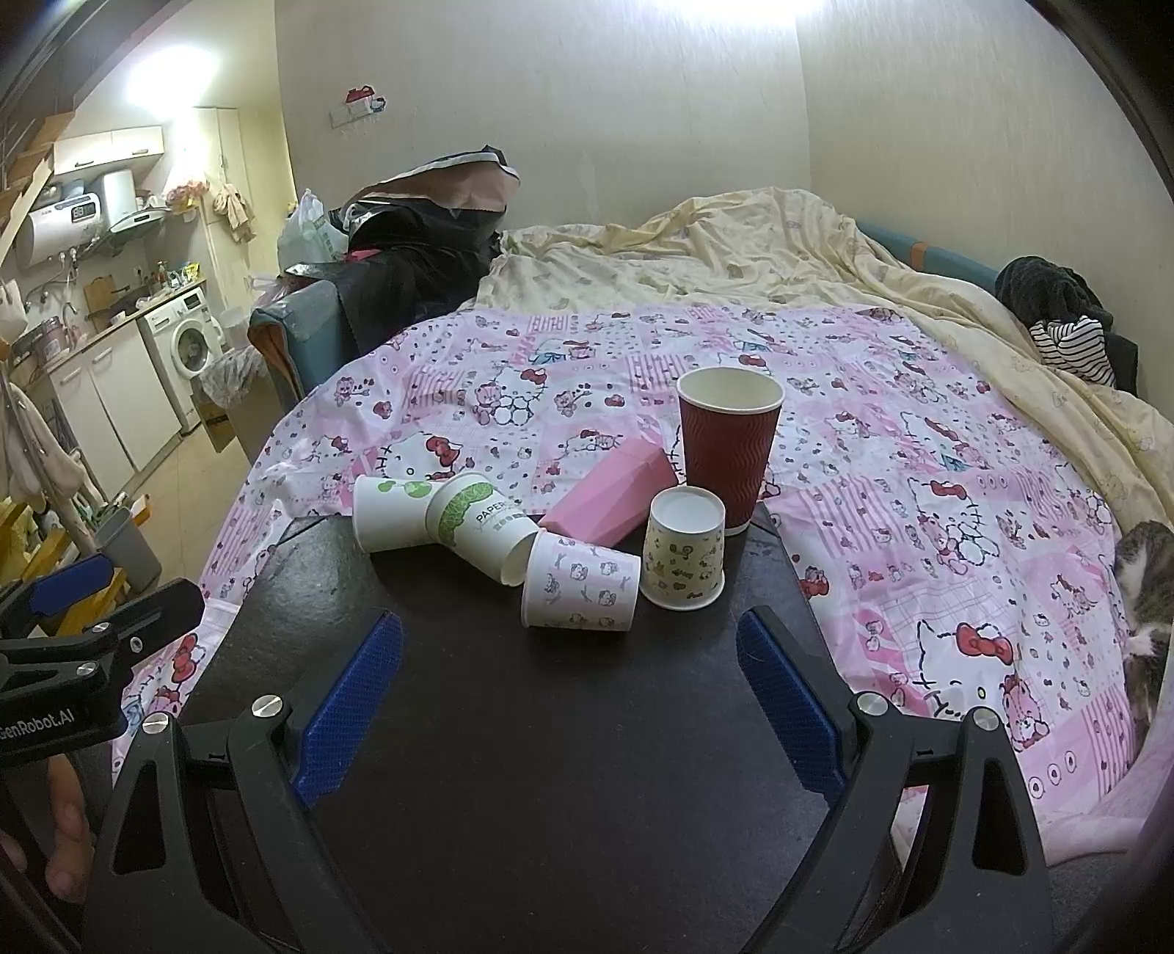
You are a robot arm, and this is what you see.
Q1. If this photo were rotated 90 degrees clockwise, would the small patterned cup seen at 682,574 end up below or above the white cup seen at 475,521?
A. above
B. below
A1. B. below

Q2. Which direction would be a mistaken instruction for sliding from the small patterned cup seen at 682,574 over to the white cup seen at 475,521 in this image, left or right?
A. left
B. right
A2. B. right

